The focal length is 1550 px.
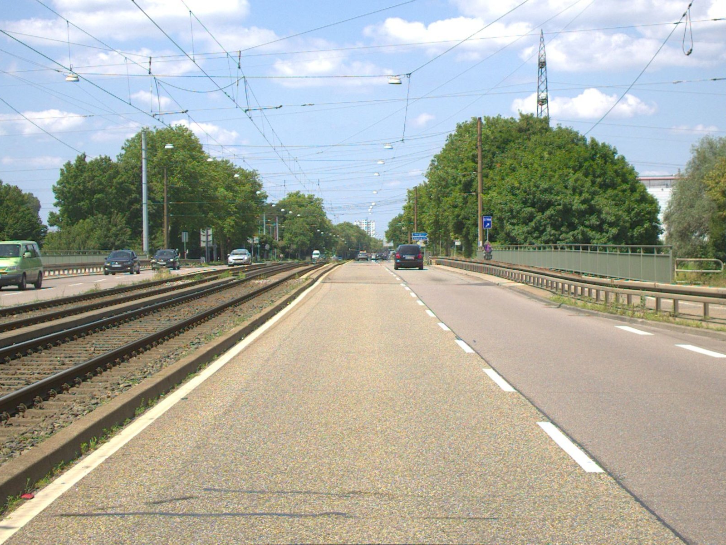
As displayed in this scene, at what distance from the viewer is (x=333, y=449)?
11.3m

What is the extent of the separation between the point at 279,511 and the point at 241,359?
446 inches

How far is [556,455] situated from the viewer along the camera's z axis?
11108mm

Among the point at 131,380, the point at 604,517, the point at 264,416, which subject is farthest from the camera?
the point at 131,380

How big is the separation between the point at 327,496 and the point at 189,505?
0.87 meters

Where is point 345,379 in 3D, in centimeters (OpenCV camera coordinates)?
(-20, 118, 1734)

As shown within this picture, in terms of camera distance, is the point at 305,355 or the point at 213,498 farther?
the point at 305,355

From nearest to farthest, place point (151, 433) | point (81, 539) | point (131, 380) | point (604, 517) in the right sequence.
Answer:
point (81, 539) < point (604, 517) < point (151, 433) < point (131, 380)

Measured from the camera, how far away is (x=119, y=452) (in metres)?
11.1

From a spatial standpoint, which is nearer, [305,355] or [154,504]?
[154,504]

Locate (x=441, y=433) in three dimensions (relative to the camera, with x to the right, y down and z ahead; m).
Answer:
(0.63, 1.27, 12.42)

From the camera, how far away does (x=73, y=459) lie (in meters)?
10.2

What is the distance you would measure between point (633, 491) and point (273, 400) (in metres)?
5.85

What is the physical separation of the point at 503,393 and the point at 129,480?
6753 millimetres

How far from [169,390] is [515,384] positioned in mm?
3934

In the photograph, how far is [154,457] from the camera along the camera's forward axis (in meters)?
10.7

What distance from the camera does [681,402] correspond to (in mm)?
15240

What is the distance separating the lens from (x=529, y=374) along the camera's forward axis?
1840 centimetres

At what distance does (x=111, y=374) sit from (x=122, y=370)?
609 mm

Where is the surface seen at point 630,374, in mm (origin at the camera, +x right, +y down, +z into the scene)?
(3149, 1199, 18352)

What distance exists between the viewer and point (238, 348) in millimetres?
21914

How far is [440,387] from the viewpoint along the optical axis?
16530 mm

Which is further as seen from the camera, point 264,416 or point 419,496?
point 264,416
